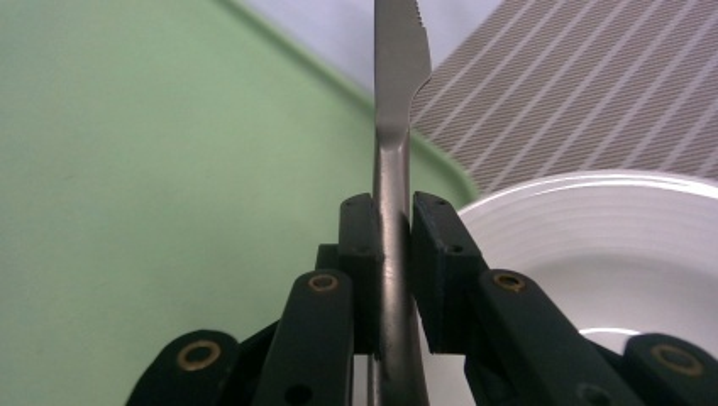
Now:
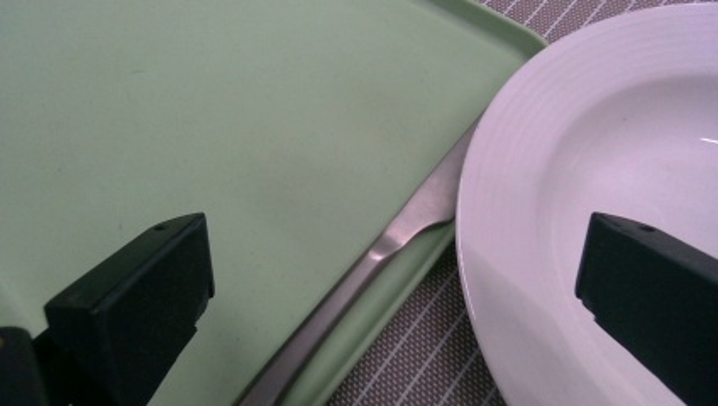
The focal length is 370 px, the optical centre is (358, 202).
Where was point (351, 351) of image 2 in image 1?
out of view
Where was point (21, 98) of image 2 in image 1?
out of view
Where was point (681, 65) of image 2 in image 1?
[611, 240]
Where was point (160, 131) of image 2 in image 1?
[89, 244]
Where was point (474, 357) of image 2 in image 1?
out of view
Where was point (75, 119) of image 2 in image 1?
[15, 224]
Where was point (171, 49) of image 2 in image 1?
[108, 151]
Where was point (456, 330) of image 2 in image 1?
out of view
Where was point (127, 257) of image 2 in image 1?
on the gripper
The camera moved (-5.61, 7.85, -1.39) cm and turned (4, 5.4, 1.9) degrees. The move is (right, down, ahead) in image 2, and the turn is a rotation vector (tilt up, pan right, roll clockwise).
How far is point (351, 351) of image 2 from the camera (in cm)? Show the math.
In image 1: out of view, so can't triangulate
Estimated depth ≈ 14.5 cm
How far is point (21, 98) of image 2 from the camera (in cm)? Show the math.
In image 1: out of view, so can't triangulate
Estimated depth ≈ 20.6 cm
